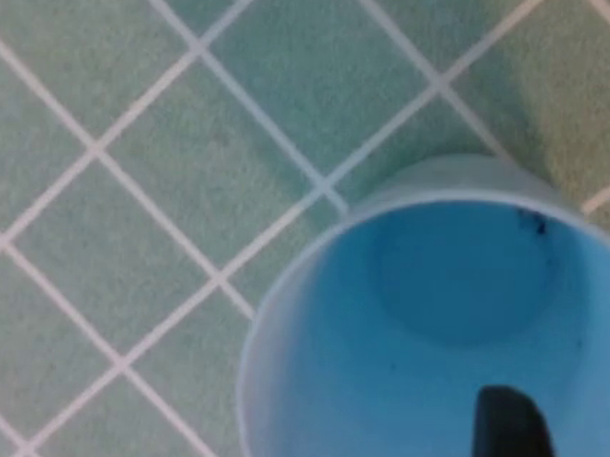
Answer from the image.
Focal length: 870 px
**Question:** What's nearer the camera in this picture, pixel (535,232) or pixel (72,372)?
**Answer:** Pixel (535,232).

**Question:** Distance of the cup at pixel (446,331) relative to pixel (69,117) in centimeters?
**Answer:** Roughly 12 cm.

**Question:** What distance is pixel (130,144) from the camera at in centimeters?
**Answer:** Roughly 24 cm.

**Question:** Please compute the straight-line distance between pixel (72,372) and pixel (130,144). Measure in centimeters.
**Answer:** Roughly 7 cm.

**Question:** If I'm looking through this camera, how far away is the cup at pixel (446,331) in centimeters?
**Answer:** Roughly 24 cm.

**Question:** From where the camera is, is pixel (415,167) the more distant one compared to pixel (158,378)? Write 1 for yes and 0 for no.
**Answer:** 0

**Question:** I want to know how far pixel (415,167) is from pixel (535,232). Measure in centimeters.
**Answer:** Roughly 4 cm.

